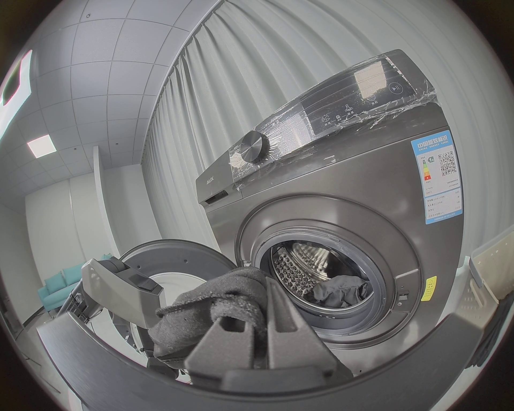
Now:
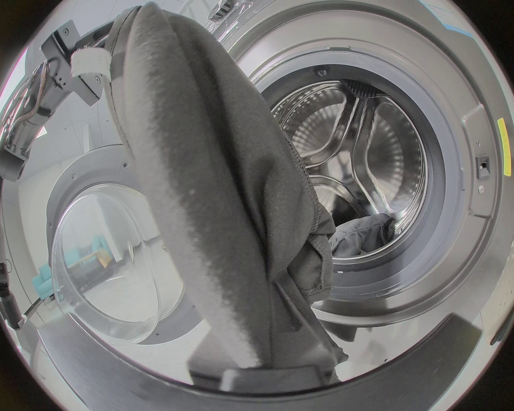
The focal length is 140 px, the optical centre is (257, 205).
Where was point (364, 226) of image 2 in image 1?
[346, 286]
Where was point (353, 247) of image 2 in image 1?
[337, 299]
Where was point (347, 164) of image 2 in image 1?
hidden
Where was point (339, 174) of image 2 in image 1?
hidden
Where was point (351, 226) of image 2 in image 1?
[338, 284]
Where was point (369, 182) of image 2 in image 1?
hidden
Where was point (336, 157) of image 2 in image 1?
hidden
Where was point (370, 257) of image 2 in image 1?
[344, 311]
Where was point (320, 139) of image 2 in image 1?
hidden
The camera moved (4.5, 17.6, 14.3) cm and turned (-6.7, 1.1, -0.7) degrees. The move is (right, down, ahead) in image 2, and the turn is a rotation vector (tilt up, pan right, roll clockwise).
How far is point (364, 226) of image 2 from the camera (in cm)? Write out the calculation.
Match in image 1: (346, 286)
Lens distortion: too large to triangulate
Depth by eye ≈ 25.8 cm
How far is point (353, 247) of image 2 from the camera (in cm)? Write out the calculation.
Match in image 1: (337, 299)
Lens distortion: too large to triangulate
Depth by eye ≈ 26.1 cm
